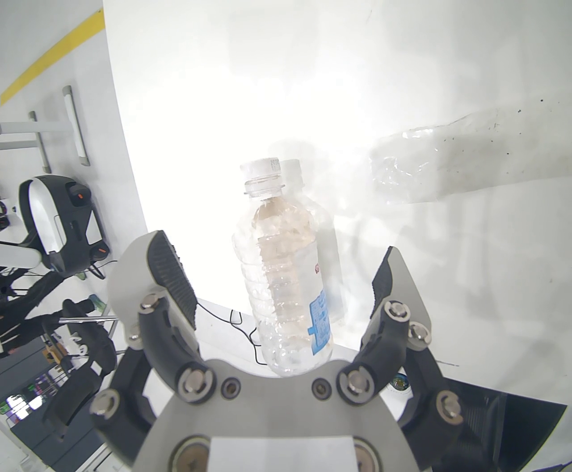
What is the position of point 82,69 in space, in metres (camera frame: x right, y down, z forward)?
(-1.089, -0.934, 1.063)

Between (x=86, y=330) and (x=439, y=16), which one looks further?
(x=86, y=330)

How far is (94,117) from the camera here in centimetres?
115.4

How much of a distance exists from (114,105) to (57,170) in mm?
963

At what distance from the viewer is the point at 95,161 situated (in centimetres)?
127.8

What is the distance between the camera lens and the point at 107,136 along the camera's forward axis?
115.9cm

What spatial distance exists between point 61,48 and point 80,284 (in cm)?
194.2

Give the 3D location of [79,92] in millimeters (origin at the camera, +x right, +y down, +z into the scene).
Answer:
(-1161, -848, 1132)

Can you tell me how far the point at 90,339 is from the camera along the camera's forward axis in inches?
45.81

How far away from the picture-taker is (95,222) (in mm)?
1474

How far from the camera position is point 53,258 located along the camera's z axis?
1.323m

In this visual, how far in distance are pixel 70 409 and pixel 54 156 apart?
1.690m

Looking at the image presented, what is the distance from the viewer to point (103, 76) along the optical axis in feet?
3.352

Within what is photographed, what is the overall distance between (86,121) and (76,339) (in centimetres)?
131.2

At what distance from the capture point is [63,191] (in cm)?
128.6

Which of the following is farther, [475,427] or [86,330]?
[86,330]

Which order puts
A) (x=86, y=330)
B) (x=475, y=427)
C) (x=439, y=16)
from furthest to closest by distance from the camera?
(x=86, y=330) → (x=475, y=427) → (x=439, y=16)

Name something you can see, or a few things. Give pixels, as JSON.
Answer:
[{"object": "water bottle", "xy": [287, 286]}]
